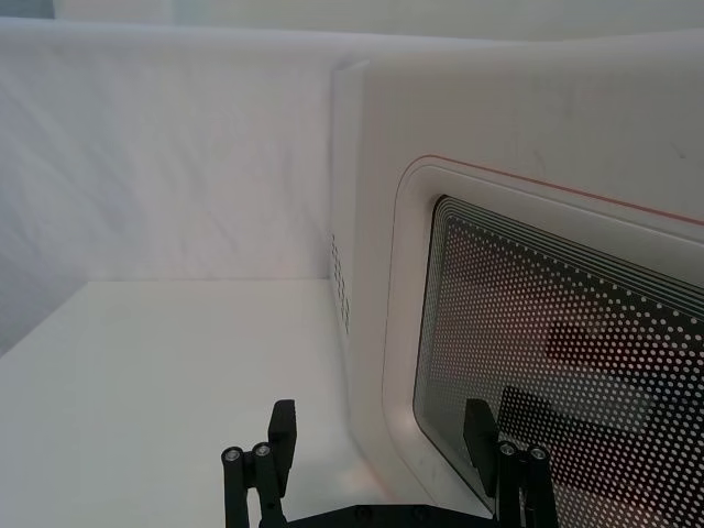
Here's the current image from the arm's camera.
(1) What's the distance from my viewpoint to the spot at [440, 435]? No need to be exact.
Solution: 0.22 m
(2) Is the spot at [459, 262] farther from the camera than the spot at [122, 483], or is it the other way around?
Solution: The spot at [122, 483]
(3) Tell me if the spot at [193, 264] is nearer to the camera than 0.3 m. Write 1 for yes and 0 for no.
Solution: 0
(4) What's the straight distance from the spot at [354, 25] over to the spot at [440, 435]? No need to be exact.
Solution: 0.52 m
(5) Estimate the true distance between the spot at [315, 436] and the spot at [558, 301]. No need to be exact.
Solution: 0.23 m
(6) In this picture, how far from the camera is the spot at [315, 436]? No need to be exact.
Solution: 0.32 m
